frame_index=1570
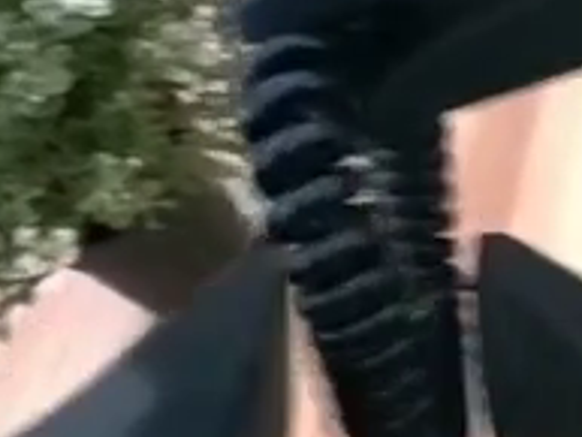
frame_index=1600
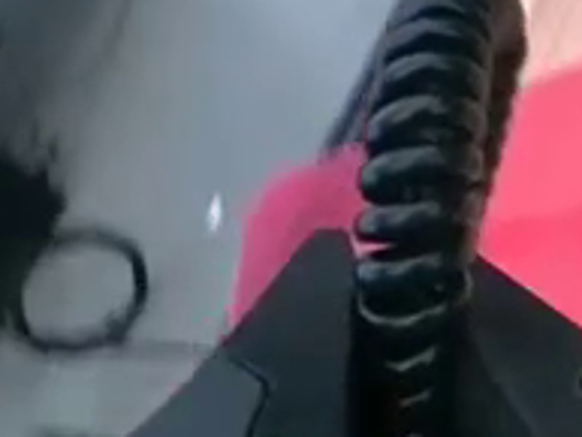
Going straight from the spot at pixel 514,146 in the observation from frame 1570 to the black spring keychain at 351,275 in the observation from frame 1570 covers 0.36 m.
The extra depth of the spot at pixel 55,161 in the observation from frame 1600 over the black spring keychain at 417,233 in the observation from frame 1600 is 2.54 m.
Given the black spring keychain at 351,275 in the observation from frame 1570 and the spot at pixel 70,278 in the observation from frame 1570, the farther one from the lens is the spot at pixel 70,278 in the observation from frame 1570.
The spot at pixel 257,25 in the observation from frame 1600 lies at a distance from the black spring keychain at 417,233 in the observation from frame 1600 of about 2.16 m.
